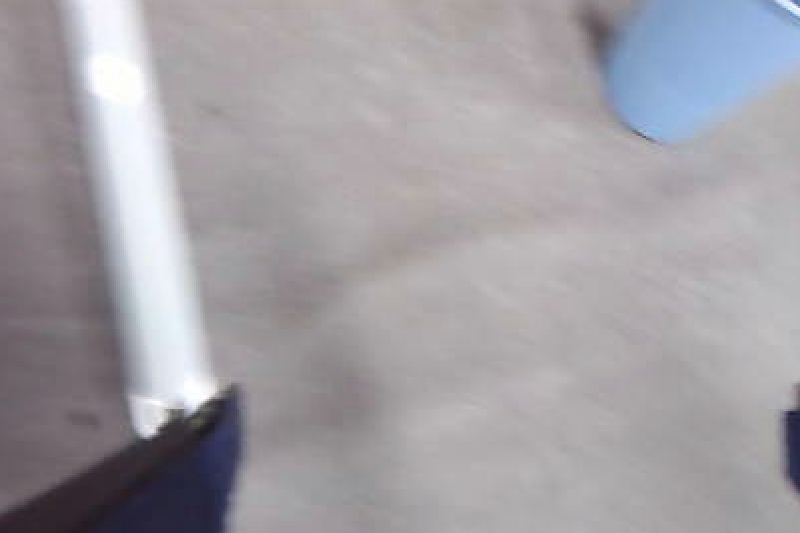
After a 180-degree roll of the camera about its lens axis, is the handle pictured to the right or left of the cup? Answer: right
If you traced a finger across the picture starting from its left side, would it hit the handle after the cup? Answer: no
